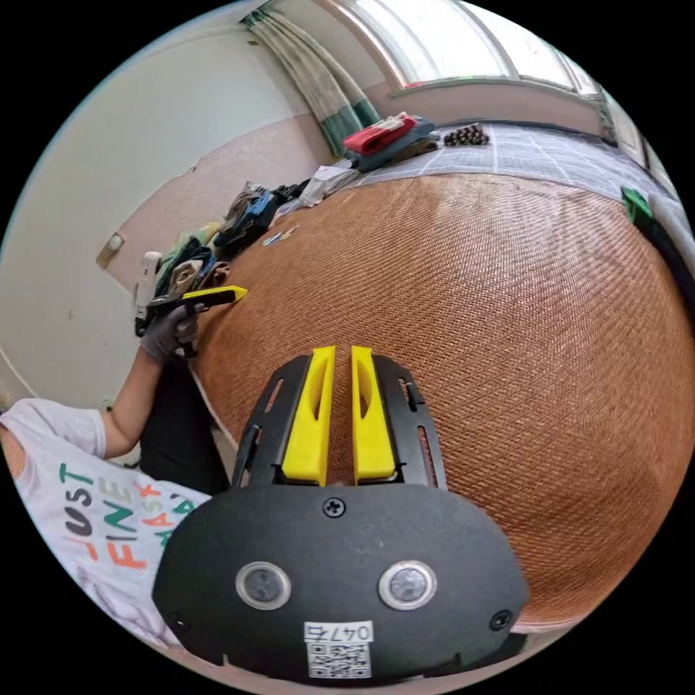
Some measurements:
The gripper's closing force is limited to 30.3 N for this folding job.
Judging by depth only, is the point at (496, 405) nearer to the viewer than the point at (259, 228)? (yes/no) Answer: Yes
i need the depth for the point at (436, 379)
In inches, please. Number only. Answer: 6.0
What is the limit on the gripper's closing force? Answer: The closing force is limited to 30.3 N.
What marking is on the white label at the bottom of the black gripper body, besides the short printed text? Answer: It has a square black-and-white QR code.
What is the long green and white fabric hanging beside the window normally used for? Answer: Blocking light and giving privacy
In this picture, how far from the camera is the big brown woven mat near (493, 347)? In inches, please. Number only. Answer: 5.6
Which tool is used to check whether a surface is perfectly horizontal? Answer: A spirit level
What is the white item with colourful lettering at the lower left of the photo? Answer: It is a T-shirt worn by a person.
